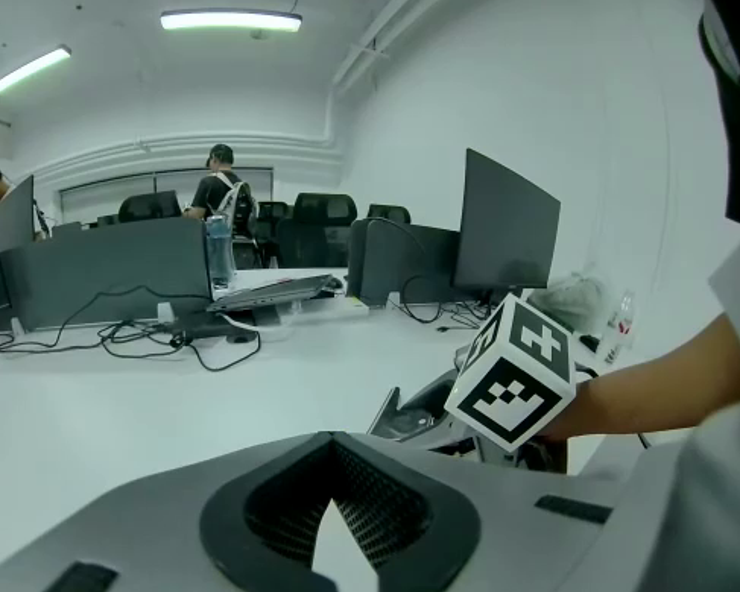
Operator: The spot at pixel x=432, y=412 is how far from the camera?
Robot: approx. 0.267 m
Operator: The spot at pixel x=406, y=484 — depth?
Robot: approx. 0.060 m
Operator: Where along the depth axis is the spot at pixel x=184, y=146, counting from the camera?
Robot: approx. 2.099 m
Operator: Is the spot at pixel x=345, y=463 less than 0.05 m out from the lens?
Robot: no
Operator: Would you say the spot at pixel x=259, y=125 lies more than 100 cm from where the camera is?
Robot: yes
